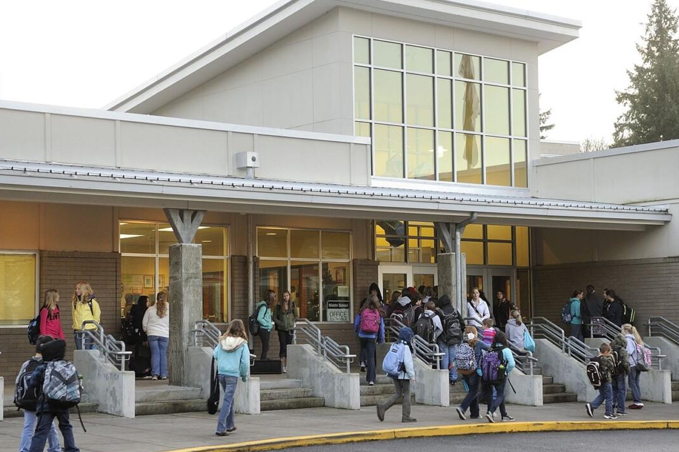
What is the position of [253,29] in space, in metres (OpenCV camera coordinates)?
(-2.18, -5.00, 27.11)

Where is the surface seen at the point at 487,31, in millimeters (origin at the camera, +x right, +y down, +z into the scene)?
(3908, -5140, 28193)

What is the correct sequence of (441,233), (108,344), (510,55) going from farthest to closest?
1. (510,55)
2. (441,233)
3. (108,344)

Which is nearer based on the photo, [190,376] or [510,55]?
[190,376]

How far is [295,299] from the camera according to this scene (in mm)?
23846

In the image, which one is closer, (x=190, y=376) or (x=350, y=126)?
(x=190, y=376)

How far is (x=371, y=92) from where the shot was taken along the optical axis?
85.5 feet

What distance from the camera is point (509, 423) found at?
653 inches

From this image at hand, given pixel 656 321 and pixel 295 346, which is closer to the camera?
pixel 295 346

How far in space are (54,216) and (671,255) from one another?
14.0 meters

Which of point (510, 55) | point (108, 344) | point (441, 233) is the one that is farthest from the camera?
point (510, 55)

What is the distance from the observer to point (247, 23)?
89.1 feet

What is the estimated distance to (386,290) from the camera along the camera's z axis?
83.9ft

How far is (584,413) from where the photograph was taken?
752 inches

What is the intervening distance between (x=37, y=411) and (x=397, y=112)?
16.5 meters

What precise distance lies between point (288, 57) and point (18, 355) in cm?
1104

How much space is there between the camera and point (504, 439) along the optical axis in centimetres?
1534

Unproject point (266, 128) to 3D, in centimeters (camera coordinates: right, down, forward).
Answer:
(-158, -212, 2326)

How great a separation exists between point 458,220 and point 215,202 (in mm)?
5680

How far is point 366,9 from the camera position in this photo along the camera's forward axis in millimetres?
26300

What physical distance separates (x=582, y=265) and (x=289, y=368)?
1033 centimetres

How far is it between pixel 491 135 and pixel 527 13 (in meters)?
3.36

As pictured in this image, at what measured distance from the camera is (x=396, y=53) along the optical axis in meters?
26.7
